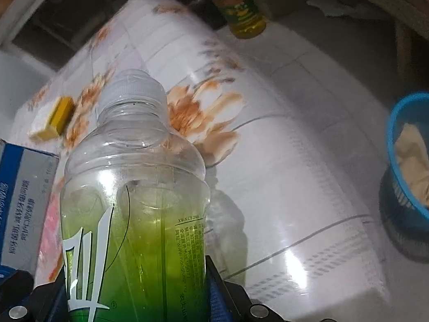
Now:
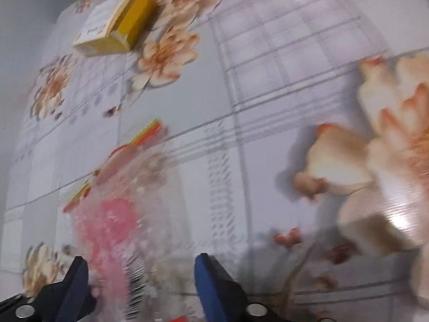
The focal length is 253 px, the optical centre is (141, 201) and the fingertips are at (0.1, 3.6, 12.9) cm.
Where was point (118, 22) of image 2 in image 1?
[51, 119]
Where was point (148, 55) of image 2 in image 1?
[68, 137]
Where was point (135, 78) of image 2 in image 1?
[61, 151]
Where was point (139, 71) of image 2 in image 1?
[63, 147]
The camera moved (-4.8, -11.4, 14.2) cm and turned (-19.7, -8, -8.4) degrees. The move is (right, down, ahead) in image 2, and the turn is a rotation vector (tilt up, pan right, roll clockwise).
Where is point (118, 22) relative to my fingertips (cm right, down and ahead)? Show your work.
Same point in image 1: (51, 119)
Lens distortion: too large to triangulate
Depth by eye ≈ 19.6 cm
Right of the camera ≈ -2.2 cm
Down from the camera ≈ -17.0 cm
From the fingertips = (right, down, depth) - fingertips = (-2.2, -17.0, 19.6) - (0.1, 3.6, 12.9) = (-2.3, -20.6, 6.7) cm
If I closed now, would that point be between the fingertips? no
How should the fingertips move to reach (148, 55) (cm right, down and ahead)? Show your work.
Same point in image 1: (68, 137)
Lens distortion: too large to triangulate
Depth by eye ≈ 19.7 cm
Right of the camera ≈ 0.6 cm
Down from the camera ≈ -12.9 cm
From the fingertips = (right, down, depth) - fingertips = (0.6, -12.9, 19.7) - (0.1, 3.6, 12.9) = (0.5, -16.5, 6.8) cm
If I closed now, would that point be between the fingertips? no
